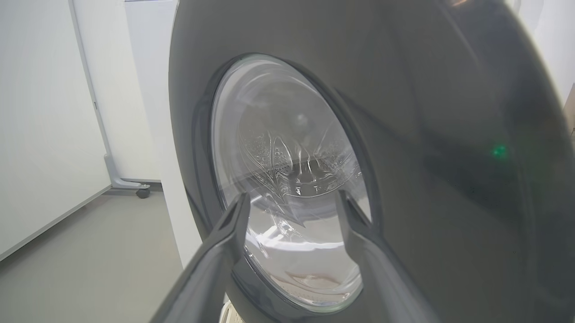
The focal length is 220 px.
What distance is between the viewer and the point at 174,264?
0.775m

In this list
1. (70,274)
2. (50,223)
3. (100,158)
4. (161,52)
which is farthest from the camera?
(100,158)

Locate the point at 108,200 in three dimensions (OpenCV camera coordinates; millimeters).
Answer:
(-946, 148, 1151)

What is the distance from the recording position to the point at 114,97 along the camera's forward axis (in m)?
1.026

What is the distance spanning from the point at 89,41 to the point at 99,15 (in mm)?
126

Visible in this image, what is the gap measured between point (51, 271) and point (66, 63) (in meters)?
0.826

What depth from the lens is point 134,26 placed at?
1.126 feet

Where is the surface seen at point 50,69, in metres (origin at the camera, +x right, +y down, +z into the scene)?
(-0.932, -0.411, 0.821)

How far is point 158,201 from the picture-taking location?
1.159 m

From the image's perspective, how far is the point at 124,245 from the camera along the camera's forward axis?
2.799ft

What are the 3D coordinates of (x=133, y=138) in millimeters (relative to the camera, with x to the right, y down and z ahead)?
(-781, -174, 1112)

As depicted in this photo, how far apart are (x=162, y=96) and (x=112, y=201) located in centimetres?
108.0

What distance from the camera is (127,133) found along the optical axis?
110.1cm

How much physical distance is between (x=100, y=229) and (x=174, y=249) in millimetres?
394

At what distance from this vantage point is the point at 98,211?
3.490ft

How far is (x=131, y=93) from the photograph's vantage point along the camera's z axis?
3.332ft

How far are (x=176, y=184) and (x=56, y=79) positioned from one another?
0.898 metres

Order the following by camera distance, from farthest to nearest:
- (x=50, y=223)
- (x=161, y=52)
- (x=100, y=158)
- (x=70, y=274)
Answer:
(x=100, y=158) → (x=50, y=223) → (x=70, y=274) → (x=161, y=52)

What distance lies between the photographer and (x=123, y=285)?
68.4 centimetres

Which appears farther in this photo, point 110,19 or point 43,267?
point 110,19

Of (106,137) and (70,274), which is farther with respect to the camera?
(106,137)

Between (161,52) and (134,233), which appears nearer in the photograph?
(161,52)

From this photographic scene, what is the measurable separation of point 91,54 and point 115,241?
32.74 inches
